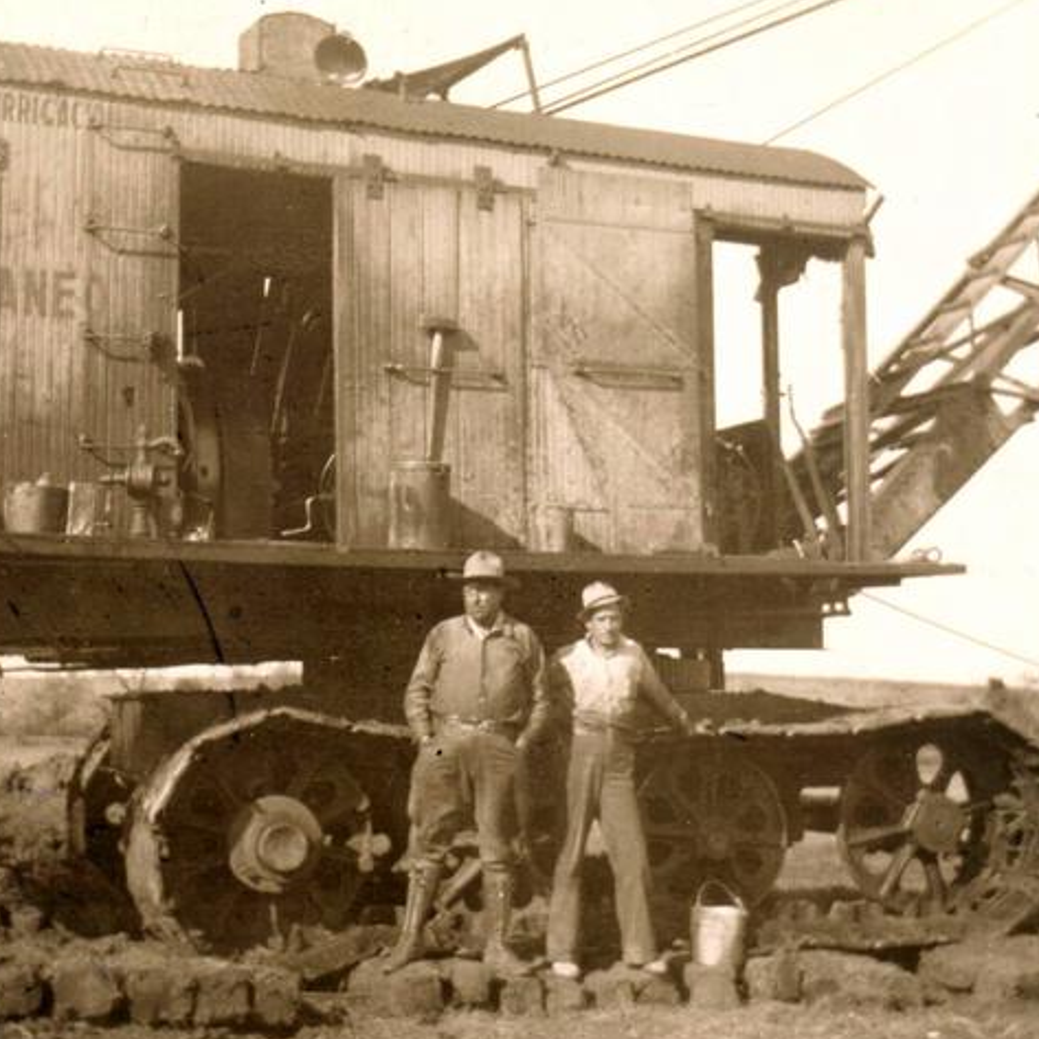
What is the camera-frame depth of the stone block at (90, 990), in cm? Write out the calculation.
Opposite edges: (50, 991), (123, 991)
True size across the view ≈ 30.6 cm
Size in pixels = 123 - 50 = 73 px
Focal length ≈ 1680 px
Distance from the camera = focal length * true size / size in pixels = 1680 * 30.6 / 73 = 704.2 cm
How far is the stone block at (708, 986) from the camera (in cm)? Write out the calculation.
Opposite edges: (684, 986), (739, 987)
True size across the view ≈ 27.3 cm
Size in pixels = sqrt((739 - 684)^2 + (987 - 986)^2) = 55 px
Distance from the camera = focal length * true size / size in pixels = 1680 * 27.3 / 55 = 833.9 cm
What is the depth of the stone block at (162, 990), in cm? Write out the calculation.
Opposite edges: (123, 994), (195, 994)
True size across the view ≈ 30.1 cm
Size in pixels = 195 - 123 = 72 px
Distance from the camera = focal length * true size / size in pixels = 1680 * 30.1 / 72 = 702.3 cm
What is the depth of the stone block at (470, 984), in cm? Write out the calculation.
Opposite edges: (448, 982), (498, 982)
True size across the view ≈ 23.9 cm
Size in pixels = 498 - 448 = 50 px
Distance from the camera = focal length * true size / size in pixels = 1680 * 23.9 / 50 = 803.0 cm
